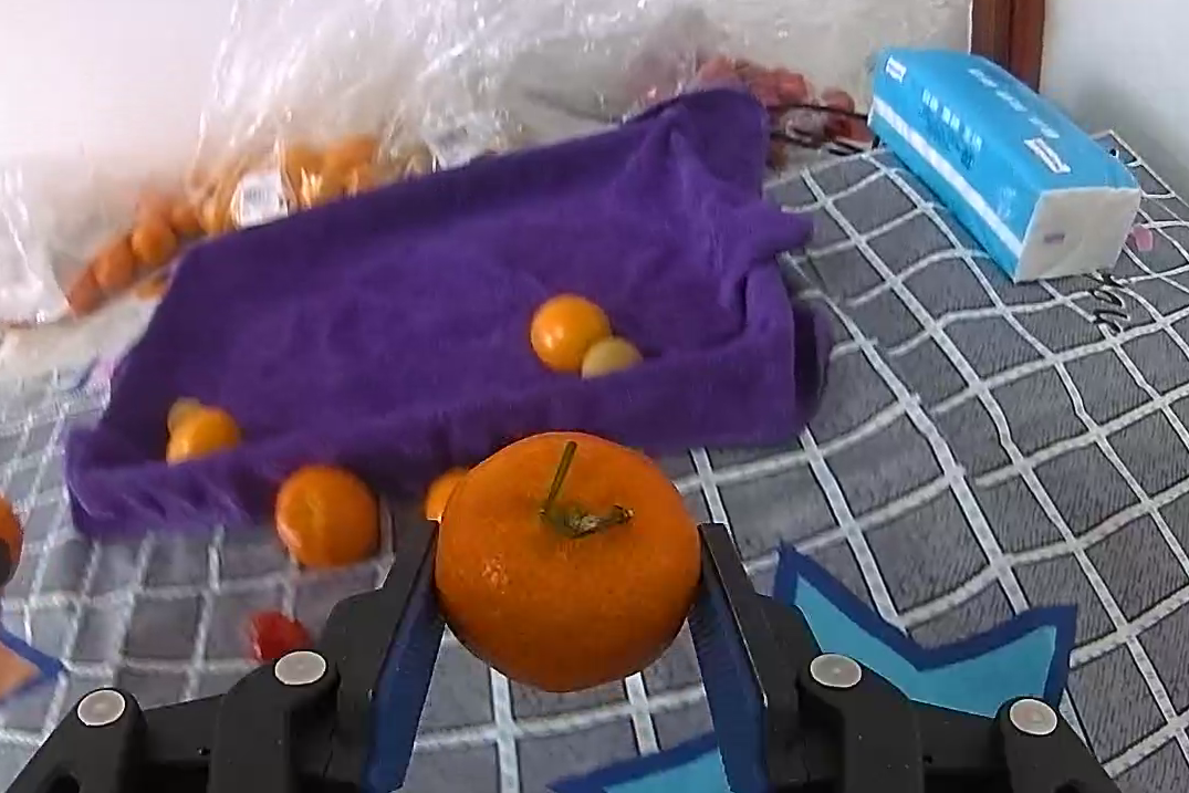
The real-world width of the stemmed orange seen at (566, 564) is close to 4.2 centimetres.
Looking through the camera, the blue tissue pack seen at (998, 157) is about 26.4 centimetres away.
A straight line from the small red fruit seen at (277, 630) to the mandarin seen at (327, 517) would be 4.7 centimetres long.
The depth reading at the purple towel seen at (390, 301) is 36.4 centimetres.
